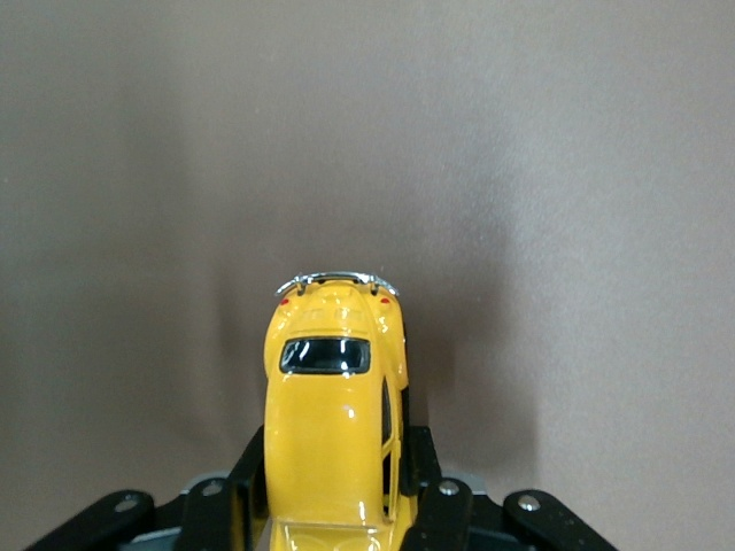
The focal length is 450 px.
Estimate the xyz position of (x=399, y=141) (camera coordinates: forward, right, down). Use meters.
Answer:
(0.152, 0.010, -0.047)

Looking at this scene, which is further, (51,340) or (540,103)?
(51,340)

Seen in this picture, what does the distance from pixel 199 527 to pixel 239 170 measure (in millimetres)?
114

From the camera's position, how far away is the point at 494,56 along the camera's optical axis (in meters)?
0.146

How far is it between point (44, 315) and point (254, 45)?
13.1 cm

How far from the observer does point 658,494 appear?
0.147 m

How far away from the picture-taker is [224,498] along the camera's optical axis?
111 millimetres

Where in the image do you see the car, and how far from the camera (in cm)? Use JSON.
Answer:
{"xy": [333, 389], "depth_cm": 11.6}

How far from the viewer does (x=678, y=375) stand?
0.146 m

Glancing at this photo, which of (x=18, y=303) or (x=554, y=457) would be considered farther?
(x=18, y=303)

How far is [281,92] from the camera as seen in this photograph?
0.156 m

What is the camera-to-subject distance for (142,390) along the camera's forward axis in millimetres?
171

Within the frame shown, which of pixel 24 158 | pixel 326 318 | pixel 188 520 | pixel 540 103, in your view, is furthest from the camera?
pixel 24 158

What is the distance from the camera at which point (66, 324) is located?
0.173 m

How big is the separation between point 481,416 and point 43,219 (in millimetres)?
180

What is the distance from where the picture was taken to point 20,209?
17.0cm

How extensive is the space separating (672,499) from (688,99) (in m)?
0.130

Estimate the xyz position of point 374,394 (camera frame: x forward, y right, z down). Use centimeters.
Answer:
(11.8, 0.1, 3.0)
